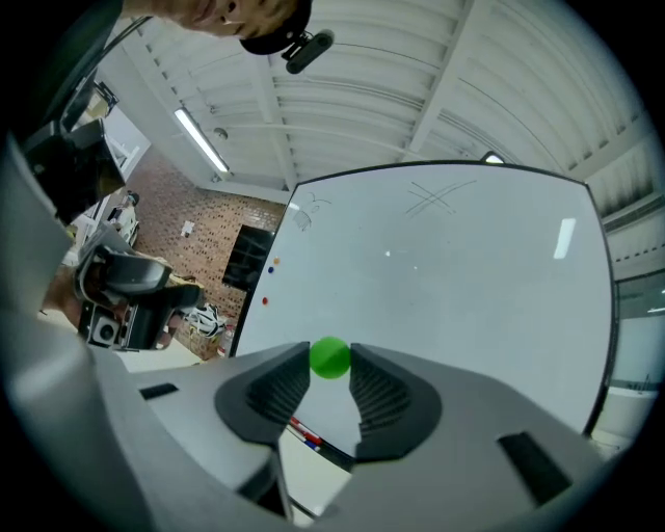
camera-to-spot at (230, 176) distance (centimetres) = 277.1
distance from camera to the small green magnet @ (330, 357) (centimetres) = 10.4
the spot at (308, 210) range from camera (centimetres) = 62.6
camera-nearest of the spot at (326, 159) and the spot at (464, 179) = spot at (464, 179)
the spot at (232, 237) range from camera (centimetres) = 248.7
estimated depth of the spot at (427, 140) (centimetres) = 119.9
distance camera to the spot at (301, 275) (centimetres) = 52.0
the small green magnet @ (330, 357) to the spot at (232, 237) straight line (centimetres) = 301.3
